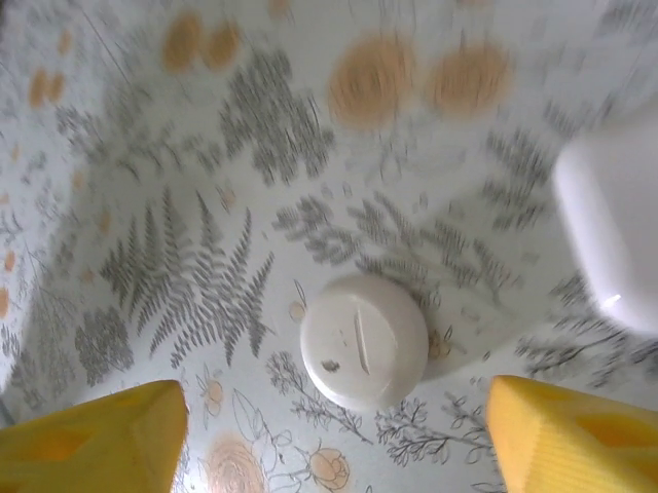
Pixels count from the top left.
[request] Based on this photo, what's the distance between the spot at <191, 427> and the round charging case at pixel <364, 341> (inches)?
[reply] Estimated: 5.1 inches.
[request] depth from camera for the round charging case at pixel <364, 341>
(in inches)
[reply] I'd say 5.5 inches.
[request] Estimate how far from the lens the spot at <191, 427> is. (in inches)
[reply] I'd say 8.3 inches.
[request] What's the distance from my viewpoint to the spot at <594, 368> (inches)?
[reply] It's 4.6 inches away.
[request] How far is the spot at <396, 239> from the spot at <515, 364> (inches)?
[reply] I get 2.4 inches.
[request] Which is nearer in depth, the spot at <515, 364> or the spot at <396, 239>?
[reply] The spot at <515, 364> is in front.
